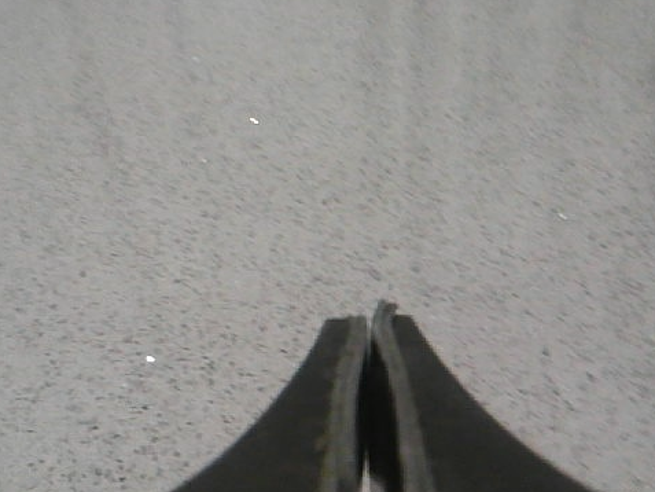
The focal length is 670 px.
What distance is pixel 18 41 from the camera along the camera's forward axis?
0.55 metres

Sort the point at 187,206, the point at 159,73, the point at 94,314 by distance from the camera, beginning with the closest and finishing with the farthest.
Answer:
the point at 94,314, the point at 187,206, the point at 159,73

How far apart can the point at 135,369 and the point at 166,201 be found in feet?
0.38

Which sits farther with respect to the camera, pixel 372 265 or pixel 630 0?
pixel 630 0

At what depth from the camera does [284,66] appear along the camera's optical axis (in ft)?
1.60

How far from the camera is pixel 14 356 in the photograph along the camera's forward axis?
30.8cm

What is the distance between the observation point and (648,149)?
14.93 inches

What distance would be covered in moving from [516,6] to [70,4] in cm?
38.3

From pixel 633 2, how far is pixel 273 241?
376mm

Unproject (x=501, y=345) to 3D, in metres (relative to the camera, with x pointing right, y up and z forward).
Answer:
(0.074, -0.042, 0.287)

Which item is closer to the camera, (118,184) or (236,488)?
(236,488)

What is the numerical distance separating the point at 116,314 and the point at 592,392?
0.693 ft

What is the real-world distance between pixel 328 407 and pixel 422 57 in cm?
43.0

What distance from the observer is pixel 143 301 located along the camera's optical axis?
0.33 m

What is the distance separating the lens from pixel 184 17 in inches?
22.04

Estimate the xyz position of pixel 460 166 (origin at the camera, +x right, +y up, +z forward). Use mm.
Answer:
(77, 45, 382)

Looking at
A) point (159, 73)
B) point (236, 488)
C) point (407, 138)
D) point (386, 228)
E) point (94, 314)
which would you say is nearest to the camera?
point (236, 488)

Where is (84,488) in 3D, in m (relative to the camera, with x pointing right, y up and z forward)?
(-0.088, -0.088, 0.258)

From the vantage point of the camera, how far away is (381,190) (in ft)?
1.22

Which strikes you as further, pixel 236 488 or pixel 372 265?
pixel 372 265

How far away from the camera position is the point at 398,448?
0.270 feet

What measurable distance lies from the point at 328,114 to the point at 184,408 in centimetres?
22.3

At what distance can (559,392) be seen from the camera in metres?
0.27
